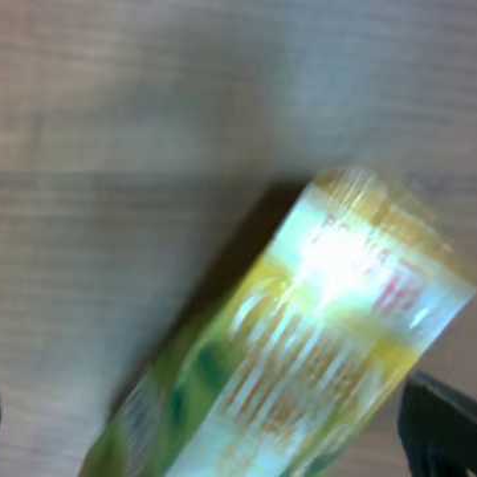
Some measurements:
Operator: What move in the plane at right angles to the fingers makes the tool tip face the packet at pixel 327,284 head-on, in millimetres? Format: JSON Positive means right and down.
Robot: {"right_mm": 34, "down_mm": -14}
